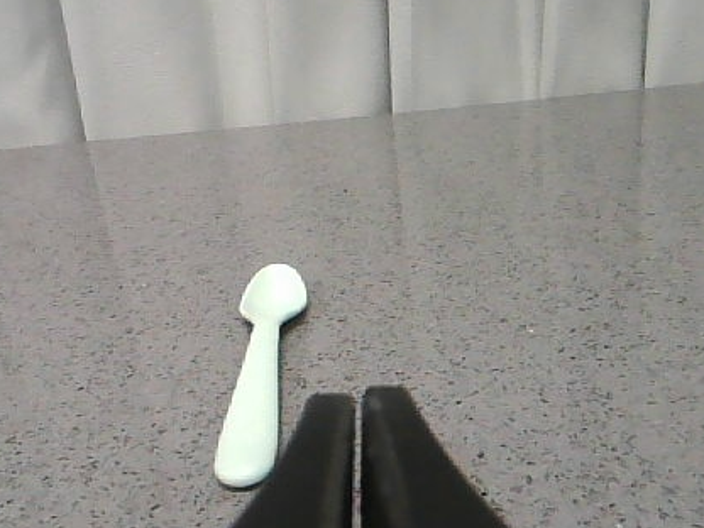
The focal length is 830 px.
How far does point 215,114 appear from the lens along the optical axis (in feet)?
2.464

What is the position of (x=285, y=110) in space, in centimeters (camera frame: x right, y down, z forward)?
(-6.0, -13.7, 74.7)

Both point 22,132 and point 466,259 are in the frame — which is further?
point 22,132

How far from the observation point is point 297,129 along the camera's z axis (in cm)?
72.6

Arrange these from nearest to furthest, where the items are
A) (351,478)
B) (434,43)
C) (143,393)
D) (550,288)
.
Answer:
(351,478), (143,393), (550,288), (434,43)

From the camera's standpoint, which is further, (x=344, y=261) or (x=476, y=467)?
(x=344, y=261)

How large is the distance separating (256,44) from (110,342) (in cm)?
39.7

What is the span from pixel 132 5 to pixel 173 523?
1.739ft

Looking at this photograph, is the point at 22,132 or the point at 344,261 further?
the point at 22,132

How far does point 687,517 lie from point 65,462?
21.9 cm

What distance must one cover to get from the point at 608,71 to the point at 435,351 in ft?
1.566

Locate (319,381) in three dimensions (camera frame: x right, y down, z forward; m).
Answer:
(-0.014, 0.049, 0.355)

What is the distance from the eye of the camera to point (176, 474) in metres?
0.307

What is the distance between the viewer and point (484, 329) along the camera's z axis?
0.385 metres

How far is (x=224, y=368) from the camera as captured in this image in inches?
14.59

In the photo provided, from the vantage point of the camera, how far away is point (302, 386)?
0.353m

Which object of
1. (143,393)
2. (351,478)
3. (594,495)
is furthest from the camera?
(143,393)

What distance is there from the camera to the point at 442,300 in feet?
1.355

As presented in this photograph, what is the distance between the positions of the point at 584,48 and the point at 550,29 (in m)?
0.036

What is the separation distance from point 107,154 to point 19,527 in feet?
1.491

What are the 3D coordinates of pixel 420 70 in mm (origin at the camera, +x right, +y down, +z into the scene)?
(60, -171, 736)

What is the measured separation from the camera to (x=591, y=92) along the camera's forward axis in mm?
755

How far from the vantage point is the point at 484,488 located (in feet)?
0.943
